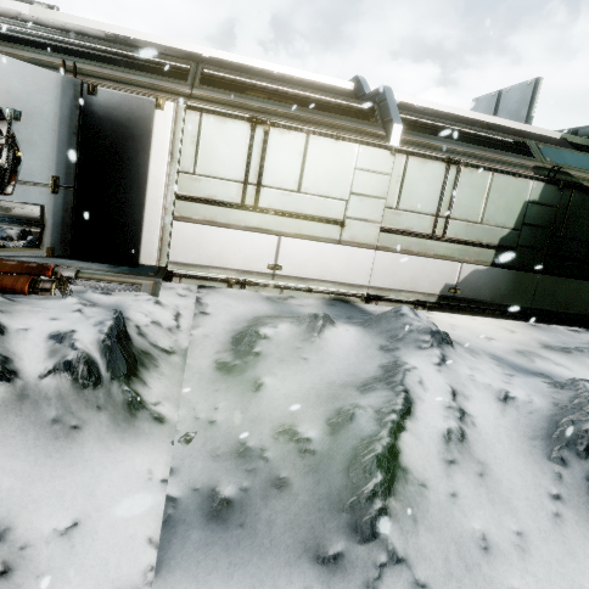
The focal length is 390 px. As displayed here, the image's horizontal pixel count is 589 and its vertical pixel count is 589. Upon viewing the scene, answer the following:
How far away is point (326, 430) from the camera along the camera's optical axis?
11.7 ft

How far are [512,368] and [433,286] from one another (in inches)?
100

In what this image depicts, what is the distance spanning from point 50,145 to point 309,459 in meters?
5.54

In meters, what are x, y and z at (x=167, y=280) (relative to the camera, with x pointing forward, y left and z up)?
(6.54, 2.15, 0.26)

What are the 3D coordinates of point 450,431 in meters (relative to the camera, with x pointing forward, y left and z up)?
(3.71, -1.43, -1.23)

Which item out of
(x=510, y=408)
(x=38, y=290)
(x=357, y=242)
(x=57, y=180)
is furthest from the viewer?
(x=357, y=242)

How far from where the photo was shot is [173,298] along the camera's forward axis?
5.96 m

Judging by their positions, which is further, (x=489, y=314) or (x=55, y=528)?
(x=489, y=314)

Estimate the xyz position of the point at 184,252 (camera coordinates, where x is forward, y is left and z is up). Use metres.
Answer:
(6.46, 1.85, 0.73)

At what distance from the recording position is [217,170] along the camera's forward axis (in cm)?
620

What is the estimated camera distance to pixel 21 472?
2.82 meters

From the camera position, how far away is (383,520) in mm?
2926

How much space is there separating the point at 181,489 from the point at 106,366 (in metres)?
1.26

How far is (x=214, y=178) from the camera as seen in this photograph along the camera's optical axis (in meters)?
6.23

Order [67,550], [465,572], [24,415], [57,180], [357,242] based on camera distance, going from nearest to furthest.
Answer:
[67,550], [465,572], [24,415], [57,180], [357,242]

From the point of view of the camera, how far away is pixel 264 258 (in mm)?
6766

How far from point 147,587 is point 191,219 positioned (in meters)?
4.91

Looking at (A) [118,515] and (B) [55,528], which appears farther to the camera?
(A) [118,515]

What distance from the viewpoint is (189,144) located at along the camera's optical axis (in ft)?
19.7

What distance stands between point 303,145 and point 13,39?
27.7 feet

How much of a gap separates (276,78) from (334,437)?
7.81 meters

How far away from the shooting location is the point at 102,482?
3.02 m

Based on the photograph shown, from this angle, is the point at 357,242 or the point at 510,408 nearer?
the point at 510,408
